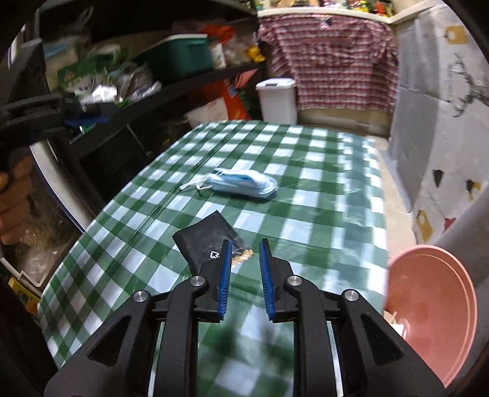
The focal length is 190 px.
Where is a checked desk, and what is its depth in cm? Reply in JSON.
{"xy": [321, 189], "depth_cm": 25.7}
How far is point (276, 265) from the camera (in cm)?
8.6
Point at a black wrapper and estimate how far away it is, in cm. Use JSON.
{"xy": [204, 241], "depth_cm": 22.2}
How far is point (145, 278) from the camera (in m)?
0.19
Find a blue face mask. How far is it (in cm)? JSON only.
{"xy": [244, 183], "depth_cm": 25.0}
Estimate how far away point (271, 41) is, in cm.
79.0
